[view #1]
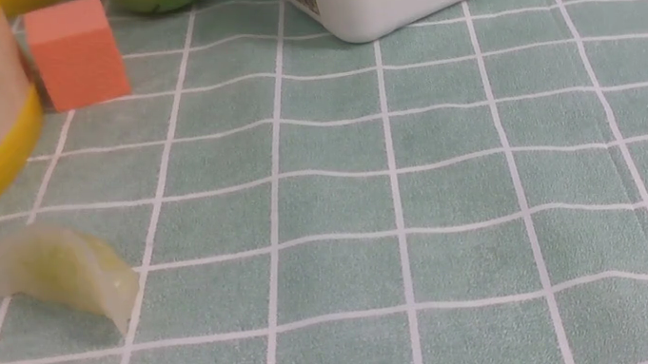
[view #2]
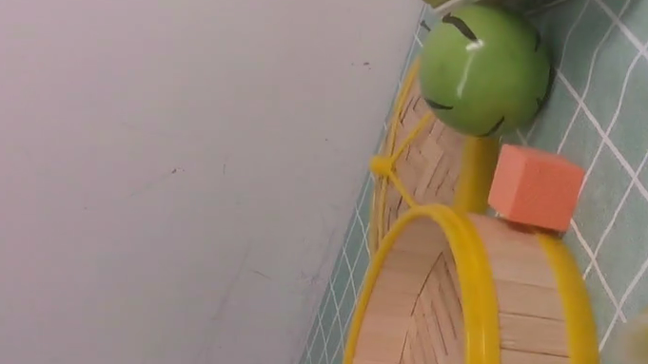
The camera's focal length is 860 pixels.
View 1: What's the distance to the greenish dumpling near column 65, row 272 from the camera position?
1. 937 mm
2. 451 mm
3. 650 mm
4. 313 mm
4

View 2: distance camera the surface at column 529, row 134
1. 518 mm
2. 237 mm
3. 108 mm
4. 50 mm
1

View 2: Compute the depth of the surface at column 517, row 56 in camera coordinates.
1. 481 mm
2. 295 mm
1

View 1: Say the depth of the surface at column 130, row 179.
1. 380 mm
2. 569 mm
1

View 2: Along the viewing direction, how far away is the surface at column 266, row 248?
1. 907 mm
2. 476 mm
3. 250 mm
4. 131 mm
1

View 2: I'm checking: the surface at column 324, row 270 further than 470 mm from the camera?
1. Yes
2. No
1

